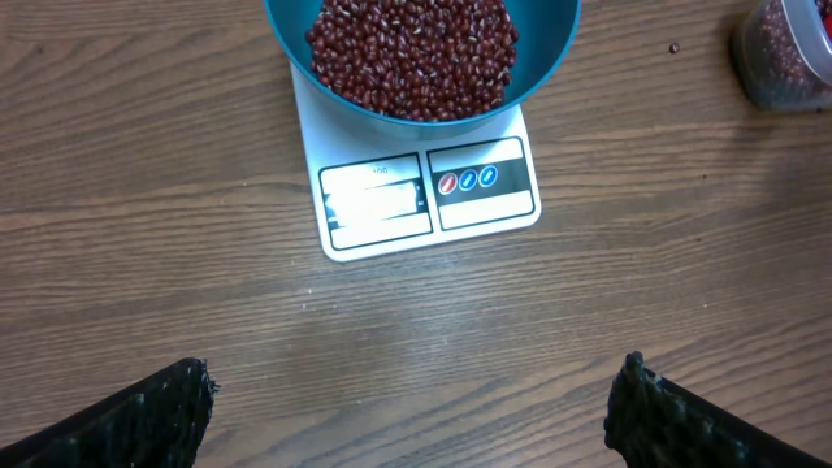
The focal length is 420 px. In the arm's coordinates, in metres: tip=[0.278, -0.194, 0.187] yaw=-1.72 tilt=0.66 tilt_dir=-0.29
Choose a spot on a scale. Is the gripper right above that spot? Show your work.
Scale: at (429, 195)
Going straight down, the gripper lands at: (383, 339)
Error right in the image ~ 0.028 m
Error up in the image ~ 0.096 m
Image right, in the arm's axes = (cos(yaw), sin(yaw)) = (cos(-1.72), sin(-1.72)) = (-0.149, -0.989)
Image up, in the arm's axes = (-sin(yaw), cos(yaw)) = (0.989, -0.149)
Move = error right * image right + error up * image up = 0.028 * (-0.149, -0.989) + 0.096 * (0.989, -0.149) = (0.091, -0.042) m
New position = tip + move = (0.278, -0.194) + (0.091, -0.042) = (0.369, -0.236) m
Distance to move = sqrt(0.091**2 + (-0.042)**2) = 0.100 m
Lined up (within 0.02 m)? 0.100 >= 0.02, so no
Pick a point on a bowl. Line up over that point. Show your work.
Bowl: at (546, 38)
Going straight down, the gripper lands at: (383, 339)
Error right in the image ~ 0.087 m
Error up in the image ~ 0.174 m
Image right, in the arm's axes = (cos(yaw), sin(yaw)) = (cos(-1.72), sin(-1.72)) = (-0.149, -0.989)
Image up, in the arm's axes = (-sin(yaw), cos(yaw)) = (0.989, -0.149)
Move = error right * image right + error up * image up = 0.087 * (-0.149, -0.989) + 0.174 * (0.989, -0.149) = (0.159, -0.112) m
New position = tip + move = (0.278, -0.194) + (0.159, -0.112) = (0.437, -0.306) m
Distance to move = sqrt(0.159**2 + (-0.112)**2) = 0.194 m
Lined up to begin with (within 0.02 m)? 0.194 >= 0.02, so no
